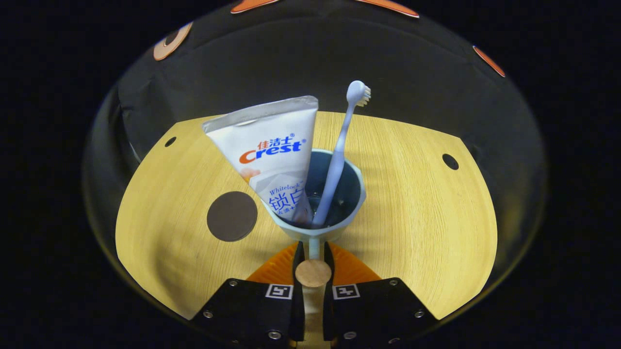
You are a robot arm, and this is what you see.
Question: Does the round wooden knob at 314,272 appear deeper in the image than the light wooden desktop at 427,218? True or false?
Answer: false

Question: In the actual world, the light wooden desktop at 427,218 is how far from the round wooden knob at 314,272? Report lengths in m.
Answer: 0.196 m

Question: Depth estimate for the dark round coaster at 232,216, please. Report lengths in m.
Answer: 0.200 m

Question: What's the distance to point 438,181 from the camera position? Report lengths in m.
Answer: 0.215 m

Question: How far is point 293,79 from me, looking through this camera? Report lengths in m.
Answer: 0.273 m

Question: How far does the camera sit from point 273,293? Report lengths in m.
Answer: 0.057 m

